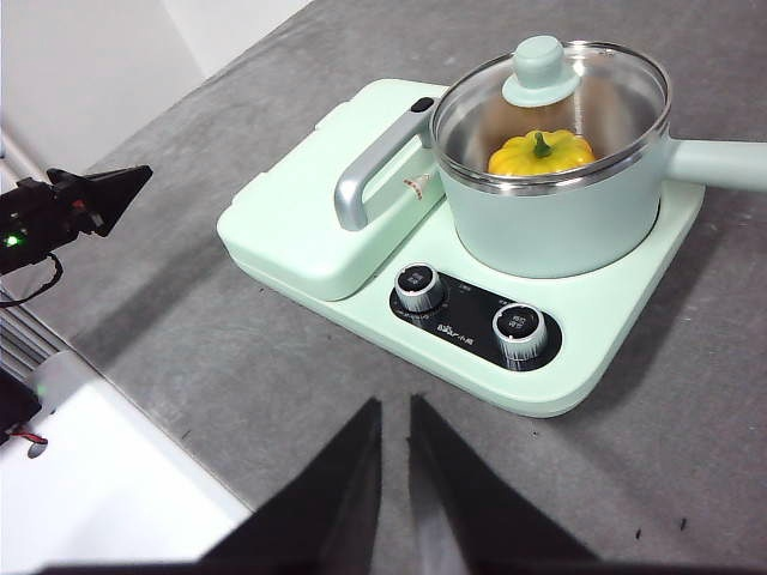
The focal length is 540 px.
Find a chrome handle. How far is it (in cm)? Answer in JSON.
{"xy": [373, 168], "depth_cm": 41.7}
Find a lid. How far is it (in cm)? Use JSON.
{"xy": [545, 74], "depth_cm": 34.1}
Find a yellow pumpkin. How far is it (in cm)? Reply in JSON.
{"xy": [542, 155], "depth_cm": 39.2}
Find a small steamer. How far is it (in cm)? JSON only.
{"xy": [563, 204], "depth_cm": 33.4}
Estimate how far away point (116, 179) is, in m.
0.492
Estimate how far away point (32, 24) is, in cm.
122.0
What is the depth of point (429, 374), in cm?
42.6
